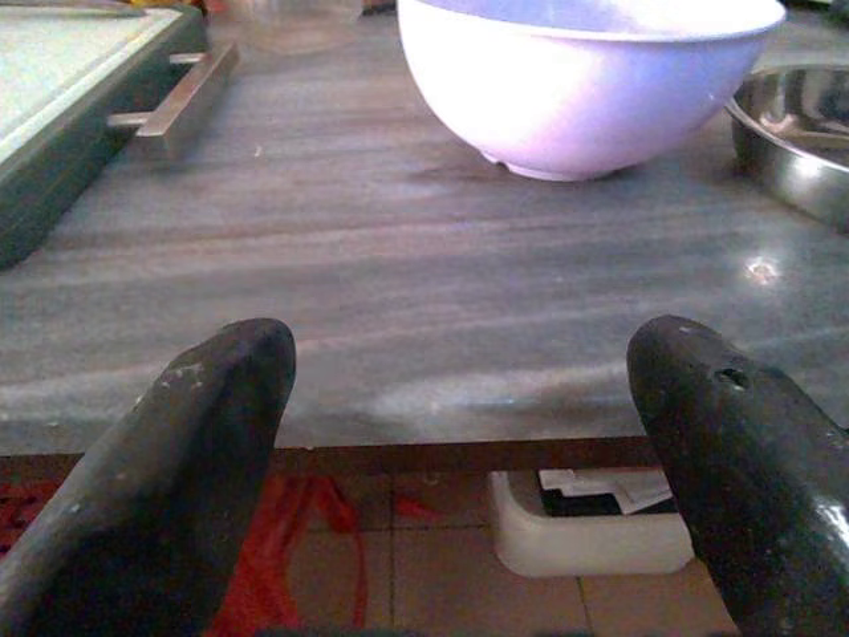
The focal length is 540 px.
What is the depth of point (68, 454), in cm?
12.3
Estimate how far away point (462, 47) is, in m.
0.171
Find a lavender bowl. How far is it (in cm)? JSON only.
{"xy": [583, 78], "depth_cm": 15.7}
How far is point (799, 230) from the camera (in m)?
0.190
